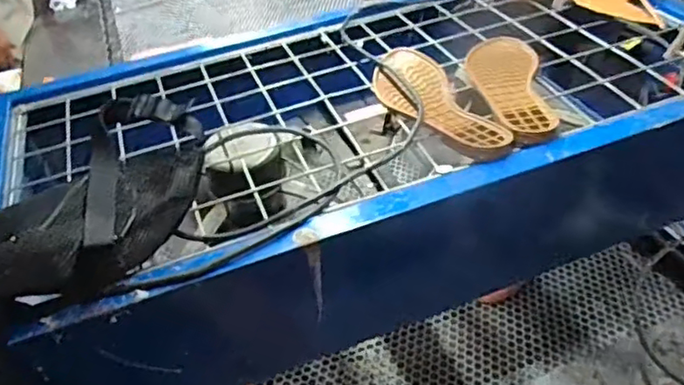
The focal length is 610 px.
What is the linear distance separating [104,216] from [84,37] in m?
2.299

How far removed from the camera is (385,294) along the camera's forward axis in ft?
3.408

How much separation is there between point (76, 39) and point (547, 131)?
235.9 cm

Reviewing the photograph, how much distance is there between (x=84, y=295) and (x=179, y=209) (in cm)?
12.2

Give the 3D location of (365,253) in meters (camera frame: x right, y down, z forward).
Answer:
(0.039, 0.103, 1.023)

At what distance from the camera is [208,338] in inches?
27.29

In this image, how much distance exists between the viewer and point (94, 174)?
601 mm

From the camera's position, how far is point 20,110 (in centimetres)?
89.3

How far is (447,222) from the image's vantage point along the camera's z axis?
1.040 meters

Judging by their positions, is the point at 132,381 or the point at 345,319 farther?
the point at 345,319

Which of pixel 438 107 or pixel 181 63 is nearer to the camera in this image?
pixel 438 107

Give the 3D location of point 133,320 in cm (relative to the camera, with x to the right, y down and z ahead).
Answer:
(-20.9, 12.9, 61.0)

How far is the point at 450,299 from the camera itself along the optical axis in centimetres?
105.0

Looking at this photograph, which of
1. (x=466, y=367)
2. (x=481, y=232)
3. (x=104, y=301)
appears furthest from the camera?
(x=481, y=232)

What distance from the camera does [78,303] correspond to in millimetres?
561

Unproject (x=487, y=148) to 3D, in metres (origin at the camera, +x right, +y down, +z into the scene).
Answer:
(0.159, -0.048, 0.664)

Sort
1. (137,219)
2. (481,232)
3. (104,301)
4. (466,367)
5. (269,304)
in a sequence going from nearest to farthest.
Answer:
1. (104,301)
2. (137,219)
3. (269,304)
4. (466,367)
5. (481,232)

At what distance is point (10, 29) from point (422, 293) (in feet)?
6.298

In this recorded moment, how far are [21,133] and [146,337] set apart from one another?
16.31 inches

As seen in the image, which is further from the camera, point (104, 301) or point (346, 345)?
point (346, 345)

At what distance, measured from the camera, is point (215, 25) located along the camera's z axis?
7.451 ft

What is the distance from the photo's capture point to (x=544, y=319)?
989mm

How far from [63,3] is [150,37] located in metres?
0.523
